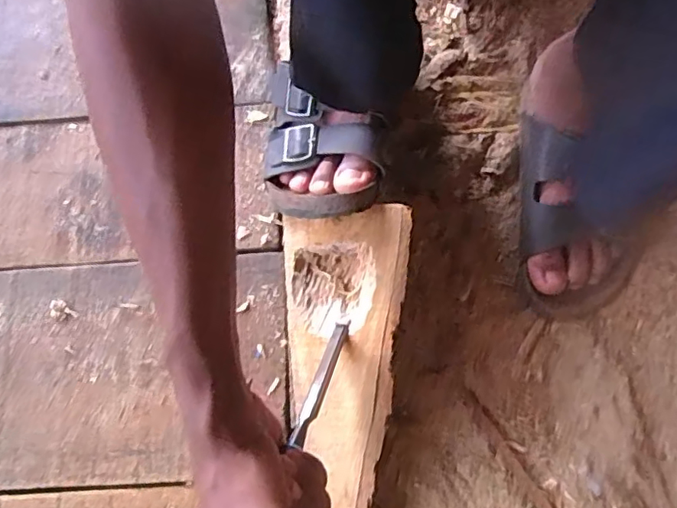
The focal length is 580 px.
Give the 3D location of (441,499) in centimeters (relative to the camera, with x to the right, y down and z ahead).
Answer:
(7.8, 19.2, 46.9)

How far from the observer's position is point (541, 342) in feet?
1.711

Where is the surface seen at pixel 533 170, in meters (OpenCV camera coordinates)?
(0.170, -0.076, 0.516)

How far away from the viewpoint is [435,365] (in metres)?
0.495

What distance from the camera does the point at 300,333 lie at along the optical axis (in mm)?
471

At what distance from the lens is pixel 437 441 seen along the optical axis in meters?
0.482

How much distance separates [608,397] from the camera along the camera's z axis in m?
0.502

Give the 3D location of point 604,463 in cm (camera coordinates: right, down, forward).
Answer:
(21.0, 16.5, 48.2)

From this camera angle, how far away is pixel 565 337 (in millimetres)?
522

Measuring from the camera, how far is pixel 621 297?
0.525 m

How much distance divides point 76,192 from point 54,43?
17.6 centimetres

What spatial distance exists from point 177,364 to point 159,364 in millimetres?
203

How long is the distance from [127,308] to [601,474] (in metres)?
0.416

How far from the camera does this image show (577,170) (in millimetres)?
495

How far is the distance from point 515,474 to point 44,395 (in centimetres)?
39.8

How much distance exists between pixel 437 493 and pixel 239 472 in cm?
21.8

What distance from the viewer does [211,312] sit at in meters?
0.308
